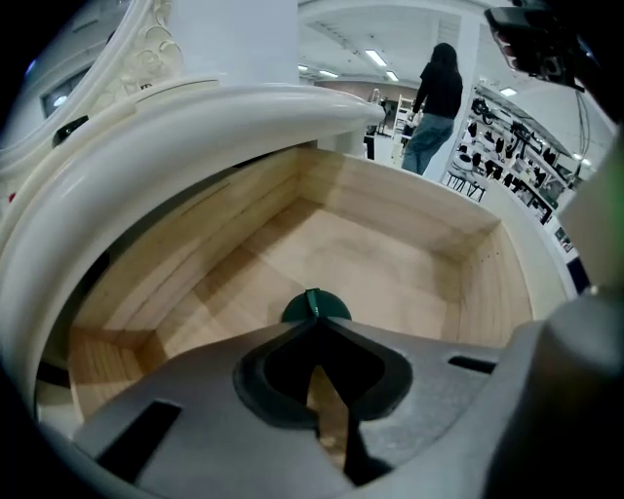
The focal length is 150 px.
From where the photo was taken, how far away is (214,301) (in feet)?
0.406

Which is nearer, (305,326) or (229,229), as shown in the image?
(305,326)

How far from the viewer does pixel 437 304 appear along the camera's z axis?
0.117 m

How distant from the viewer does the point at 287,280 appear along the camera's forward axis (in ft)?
0.461

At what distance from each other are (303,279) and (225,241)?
9.5cm

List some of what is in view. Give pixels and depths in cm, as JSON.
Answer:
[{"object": "bare drawer floor", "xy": [390, 254], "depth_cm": 15.7}]

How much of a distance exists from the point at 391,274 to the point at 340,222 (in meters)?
0.090

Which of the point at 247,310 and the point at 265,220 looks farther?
the point at 265,220

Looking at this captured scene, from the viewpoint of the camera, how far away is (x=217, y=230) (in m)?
0.133

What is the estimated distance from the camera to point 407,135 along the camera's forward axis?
2.606m

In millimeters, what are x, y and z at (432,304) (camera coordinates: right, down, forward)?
(116, 58, 118)

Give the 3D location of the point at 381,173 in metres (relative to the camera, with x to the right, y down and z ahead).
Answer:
(0.071, -0.078, 0.140)

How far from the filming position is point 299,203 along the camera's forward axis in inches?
8.62

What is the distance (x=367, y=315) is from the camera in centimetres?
11.8

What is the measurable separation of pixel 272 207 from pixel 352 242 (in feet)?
0.374

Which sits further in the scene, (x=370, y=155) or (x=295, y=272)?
(x=370, y=155)

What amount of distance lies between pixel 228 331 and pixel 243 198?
13.1cm

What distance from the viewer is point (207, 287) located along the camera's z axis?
0.132 metres
